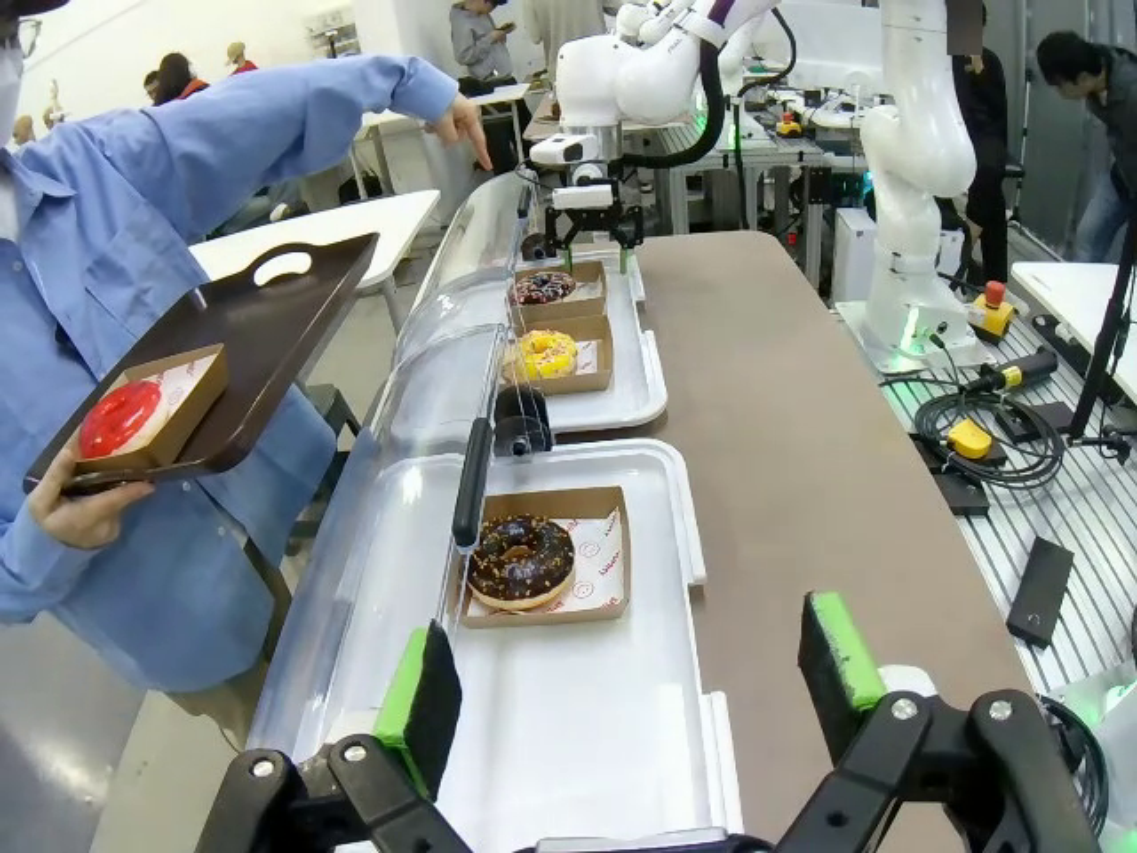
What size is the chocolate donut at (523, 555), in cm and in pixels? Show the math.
True size ≈ 8.2 cm
Edge pixels: (471, 563), (572, 563)
Size in pixels = 572 − 471 = 101 px
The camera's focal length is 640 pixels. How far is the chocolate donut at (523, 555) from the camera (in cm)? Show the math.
Depth = focal length × true size ÷ size in pixels = 640 × 8.2 ÷ 101 = 52.0 cm
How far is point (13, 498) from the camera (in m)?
0.383
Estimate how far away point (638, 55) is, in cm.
70.6
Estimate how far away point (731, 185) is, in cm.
276.6
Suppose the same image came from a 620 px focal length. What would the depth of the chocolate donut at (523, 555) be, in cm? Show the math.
Depth = focal length × true size ÷ size in pixels = 620 × 8.2 ÷ 101 = 50.3 cm
